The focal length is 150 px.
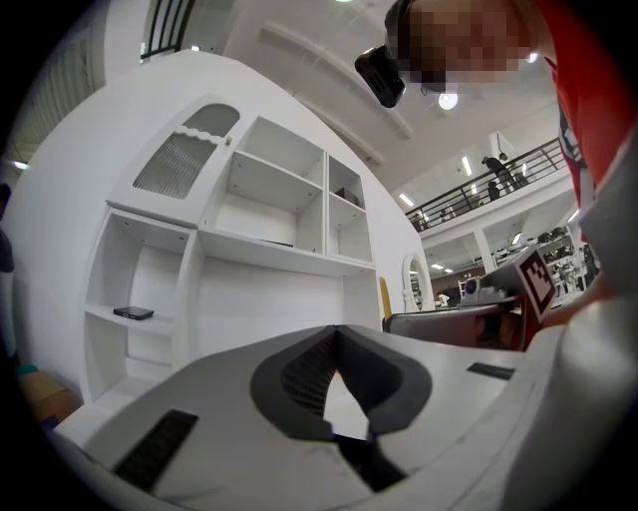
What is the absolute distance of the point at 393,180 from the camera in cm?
388.4

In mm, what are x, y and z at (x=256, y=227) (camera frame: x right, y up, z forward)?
(-299, 124, 639)

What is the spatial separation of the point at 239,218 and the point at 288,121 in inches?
41.40

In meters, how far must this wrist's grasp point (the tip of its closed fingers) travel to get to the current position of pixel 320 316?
0.641

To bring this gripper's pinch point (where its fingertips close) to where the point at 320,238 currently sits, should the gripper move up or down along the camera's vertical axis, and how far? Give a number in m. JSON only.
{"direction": "up", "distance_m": 0.115}

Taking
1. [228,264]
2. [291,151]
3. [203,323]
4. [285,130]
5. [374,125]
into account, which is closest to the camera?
[203,323]

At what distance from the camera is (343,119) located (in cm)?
324.5

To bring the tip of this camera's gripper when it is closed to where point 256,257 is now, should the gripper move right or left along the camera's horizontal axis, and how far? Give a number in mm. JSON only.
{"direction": "left", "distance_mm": 244}

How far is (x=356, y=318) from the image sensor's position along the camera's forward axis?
2.296 feet

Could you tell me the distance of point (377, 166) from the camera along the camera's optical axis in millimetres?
4289

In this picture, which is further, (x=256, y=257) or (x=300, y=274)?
(x=300, y=274)

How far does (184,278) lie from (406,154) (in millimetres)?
5169

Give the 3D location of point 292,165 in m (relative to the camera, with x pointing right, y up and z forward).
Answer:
(-0.178, 0.522, 0.794)

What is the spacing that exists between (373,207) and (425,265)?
4.001ft

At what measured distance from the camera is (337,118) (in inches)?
127.31

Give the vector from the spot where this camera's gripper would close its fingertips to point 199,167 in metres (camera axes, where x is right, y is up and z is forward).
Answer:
(-0.363, 0.305, 0.215)

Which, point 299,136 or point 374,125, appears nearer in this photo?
point 299,136

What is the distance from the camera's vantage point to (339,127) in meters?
3.448

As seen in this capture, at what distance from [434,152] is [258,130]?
14.739 feet

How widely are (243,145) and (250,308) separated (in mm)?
696

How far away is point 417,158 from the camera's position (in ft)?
10.880

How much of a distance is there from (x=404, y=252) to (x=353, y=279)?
3.472 feet

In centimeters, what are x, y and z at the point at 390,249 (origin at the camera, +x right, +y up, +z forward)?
(62.2, 5.1, 132.4)

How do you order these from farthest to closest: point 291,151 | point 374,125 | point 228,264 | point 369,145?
point 369,145 → point 374,125 → point 291,151 → point 228,264

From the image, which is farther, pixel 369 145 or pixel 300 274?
pixel 369 145

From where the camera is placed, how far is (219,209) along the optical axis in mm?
545

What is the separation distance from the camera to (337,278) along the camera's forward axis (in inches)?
32.50
